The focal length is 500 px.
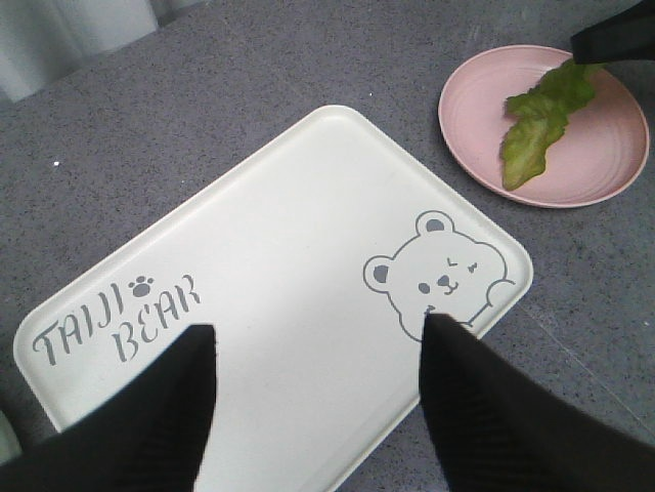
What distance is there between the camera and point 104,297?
43.0cm

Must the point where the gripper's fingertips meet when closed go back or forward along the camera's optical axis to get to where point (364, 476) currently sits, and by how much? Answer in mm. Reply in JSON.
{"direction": "forward", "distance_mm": 245}

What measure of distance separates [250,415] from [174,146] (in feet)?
0.886

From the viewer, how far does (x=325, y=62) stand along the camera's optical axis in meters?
0.560

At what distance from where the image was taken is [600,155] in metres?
0.486

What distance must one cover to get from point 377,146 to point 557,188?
171mm

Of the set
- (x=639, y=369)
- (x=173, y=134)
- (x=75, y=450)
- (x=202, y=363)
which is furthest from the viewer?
(x=173, y=134)

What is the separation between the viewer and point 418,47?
1.866 feet

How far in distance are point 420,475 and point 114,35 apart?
1.770 feet

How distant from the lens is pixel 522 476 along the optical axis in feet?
0.229

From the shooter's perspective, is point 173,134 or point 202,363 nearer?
point 202,363

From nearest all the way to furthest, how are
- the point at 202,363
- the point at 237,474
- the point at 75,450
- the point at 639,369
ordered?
the point at 75,450 < the point at 202,363 < the point at 237,474 < the point at 639,369

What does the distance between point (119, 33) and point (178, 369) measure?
57.7 centimetres

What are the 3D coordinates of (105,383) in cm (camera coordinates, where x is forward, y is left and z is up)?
(39.8, 16.1, -12.3)

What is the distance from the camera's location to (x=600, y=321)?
0.419 m

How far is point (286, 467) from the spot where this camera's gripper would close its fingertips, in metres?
0.287

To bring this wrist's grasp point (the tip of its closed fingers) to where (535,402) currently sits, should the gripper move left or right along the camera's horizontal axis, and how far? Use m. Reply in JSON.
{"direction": "right", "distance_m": 0.035}

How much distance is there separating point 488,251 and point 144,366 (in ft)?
0.993

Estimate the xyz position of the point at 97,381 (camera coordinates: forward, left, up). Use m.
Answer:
(0.399, 0.167, -0.121)

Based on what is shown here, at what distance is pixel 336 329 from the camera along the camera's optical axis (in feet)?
1.358

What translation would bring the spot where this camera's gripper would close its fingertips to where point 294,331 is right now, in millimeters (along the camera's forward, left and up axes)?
(293, 15, -56)

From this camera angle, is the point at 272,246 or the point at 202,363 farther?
the point at 272,246

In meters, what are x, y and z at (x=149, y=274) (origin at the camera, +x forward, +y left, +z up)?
(0.439, 0.140, -0.042)

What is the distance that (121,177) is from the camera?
49.1cm

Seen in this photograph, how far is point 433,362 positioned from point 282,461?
0.300m

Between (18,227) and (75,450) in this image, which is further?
(18,227)

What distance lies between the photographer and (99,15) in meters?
0.556
